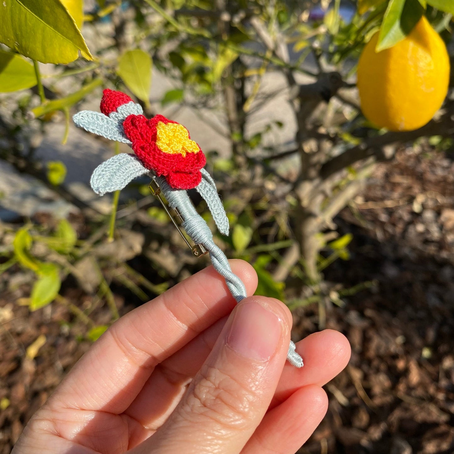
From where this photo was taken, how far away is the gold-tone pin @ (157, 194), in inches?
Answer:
6.0 in
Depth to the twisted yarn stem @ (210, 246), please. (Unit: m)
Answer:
0.151 m
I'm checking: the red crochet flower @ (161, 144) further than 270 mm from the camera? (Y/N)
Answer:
N
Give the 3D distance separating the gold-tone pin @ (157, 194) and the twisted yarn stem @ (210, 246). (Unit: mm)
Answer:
23 mm
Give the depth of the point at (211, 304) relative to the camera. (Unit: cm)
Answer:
19.4 cm
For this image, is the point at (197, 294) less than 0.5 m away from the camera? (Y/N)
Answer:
Y
